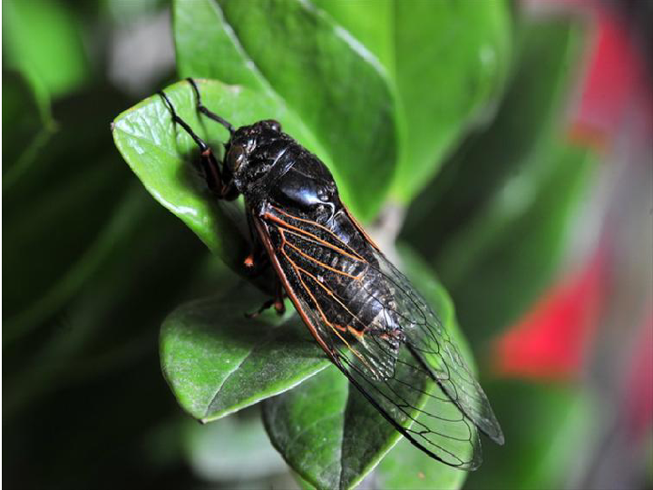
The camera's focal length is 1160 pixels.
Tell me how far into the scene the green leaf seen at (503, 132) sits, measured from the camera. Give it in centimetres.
20.3
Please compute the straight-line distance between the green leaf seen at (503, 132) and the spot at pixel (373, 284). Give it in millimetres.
49
